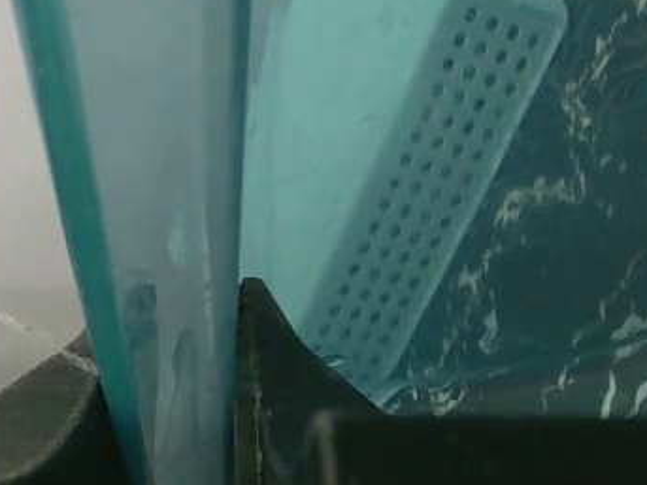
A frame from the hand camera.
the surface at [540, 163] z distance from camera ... 19 in
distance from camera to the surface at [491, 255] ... 20 in
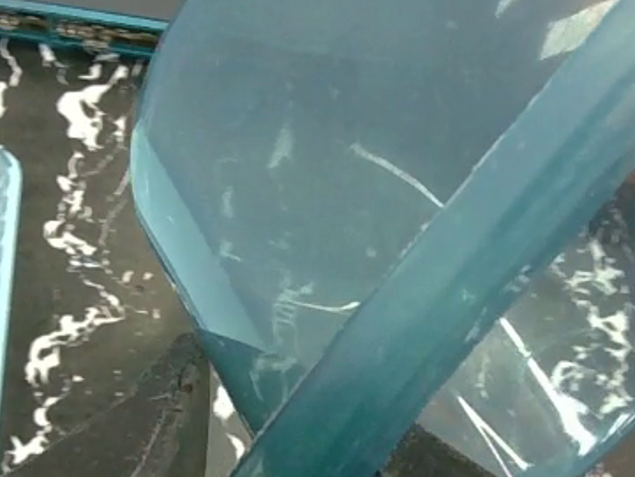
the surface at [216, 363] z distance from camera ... 5 in
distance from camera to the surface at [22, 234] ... 17 in
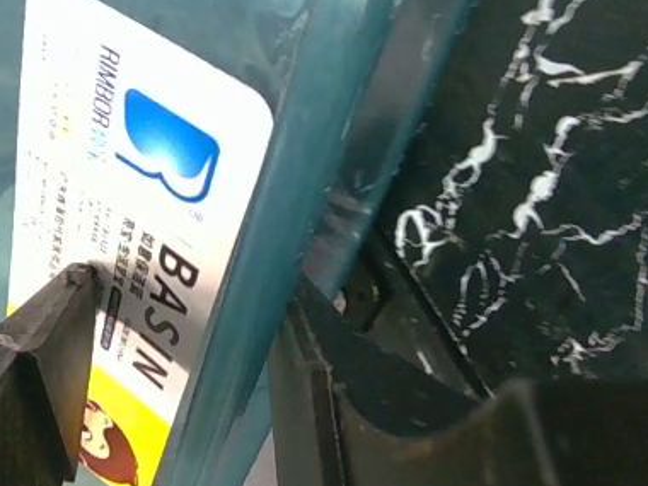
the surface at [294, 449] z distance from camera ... 4 in
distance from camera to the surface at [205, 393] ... 6 in
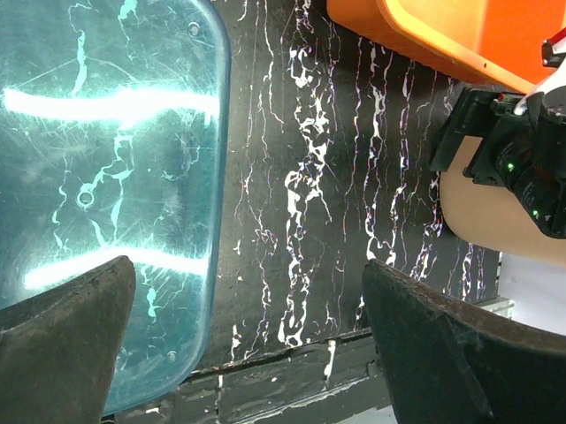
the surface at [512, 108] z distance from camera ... 15 in
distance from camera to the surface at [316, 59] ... 17 in
